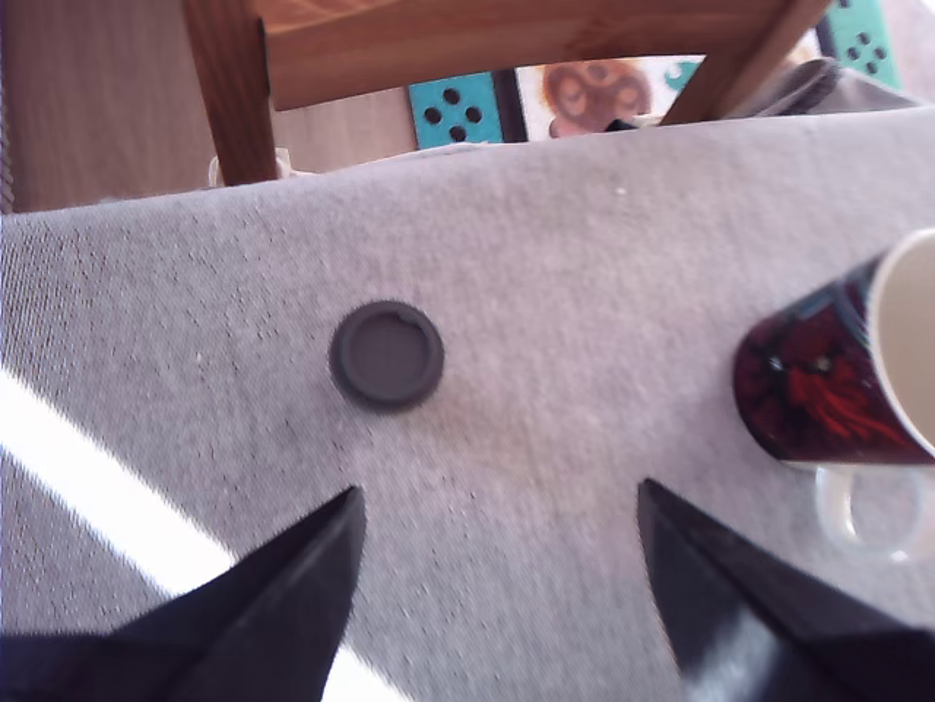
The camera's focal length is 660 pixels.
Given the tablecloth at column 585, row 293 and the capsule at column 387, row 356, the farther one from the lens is the tablecloth.
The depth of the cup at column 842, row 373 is 21.2 cm.
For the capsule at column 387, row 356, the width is 3.4 cm.
